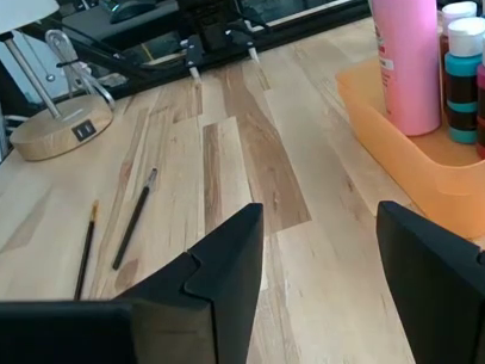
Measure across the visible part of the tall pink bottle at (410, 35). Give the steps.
Real size ≈ 4.6 cm
Opposite edges: (378, 37), (436, 34)
Size in pixels = √((436 - 378)² + (37 - 34)²) = 58 px
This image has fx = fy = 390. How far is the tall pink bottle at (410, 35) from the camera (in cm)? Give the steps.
Distance = focal length · real size / size in pixels = 390 · 4.6 / 58 = 30.9 cm
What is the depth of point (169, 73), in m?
0.677
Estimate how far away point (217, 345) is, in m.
0.061
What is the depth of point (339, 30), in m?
0.675
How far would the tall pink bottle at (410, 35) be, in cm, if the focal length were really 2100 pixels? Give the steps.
Distance = focal length · real size / size in pixels = 2100 · 4.6 / 58 = 166.6 cm
